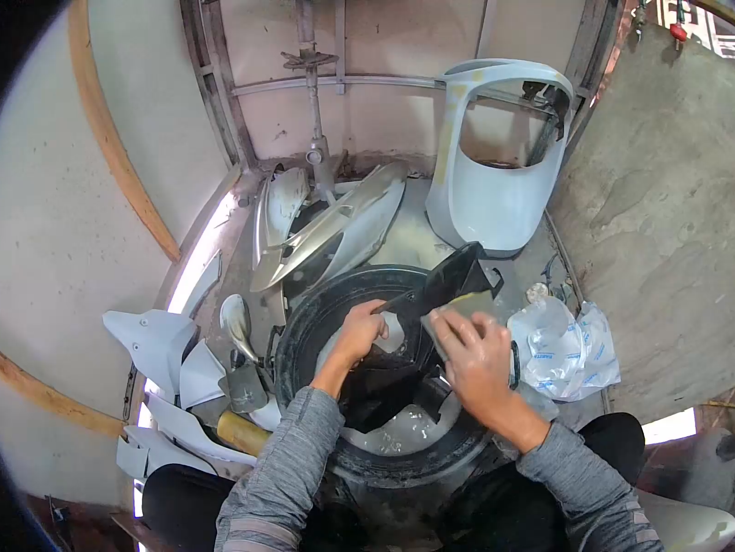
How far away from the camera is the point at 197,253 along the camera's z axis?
1.013m

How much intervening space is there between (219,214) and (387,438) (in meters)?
1.126

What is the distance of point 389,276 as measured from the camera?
2.139 ft

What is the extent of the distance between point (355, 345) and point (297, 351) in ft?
0.761

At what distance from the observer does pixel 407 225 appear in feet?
3.222

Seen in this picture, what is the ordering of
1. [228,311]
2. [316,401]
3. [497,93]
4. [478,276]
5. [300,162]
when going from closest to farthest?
1. [316,401]
2. [478,276]
3. [228,311]
4. [497,93]
5. [300,162]

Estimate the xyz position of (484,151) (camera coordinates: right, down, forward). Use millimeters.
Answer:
(517, -572, 1118)

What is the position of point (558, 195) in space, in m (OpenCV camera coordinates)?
(0.766, -0.339, 0.927)

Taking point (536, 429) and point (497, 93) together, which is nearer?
point (536, 429)

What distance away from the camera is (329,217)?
2.516 ft

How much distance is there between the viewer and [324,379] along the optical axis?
0.367 metres

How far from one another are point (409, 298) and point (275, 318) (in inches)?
17.11

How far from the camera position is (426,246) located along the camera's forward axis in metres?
0.930

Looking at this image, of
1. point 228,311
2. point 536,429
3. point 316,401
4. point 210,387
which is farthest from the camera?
point 228,311

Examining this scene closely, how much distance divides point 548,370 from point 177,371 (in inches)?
37.97

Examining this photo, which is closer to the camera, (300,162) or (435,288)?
(435,288)

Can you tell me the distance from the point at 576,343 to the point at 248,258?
40.46 inches

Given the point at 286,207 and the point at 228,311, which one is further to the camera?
the point at 286,207

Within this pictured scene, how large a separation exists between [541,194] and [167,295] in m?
1.246

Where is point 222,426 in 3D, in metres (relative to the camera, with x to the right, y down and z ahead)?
(-0.364, 0.355, 0.551)

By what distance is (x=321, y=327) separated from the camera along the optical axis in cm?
63.3

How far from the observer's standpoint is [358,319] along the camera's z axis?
41.9cm

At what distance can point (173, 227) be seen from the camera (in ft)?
3.010
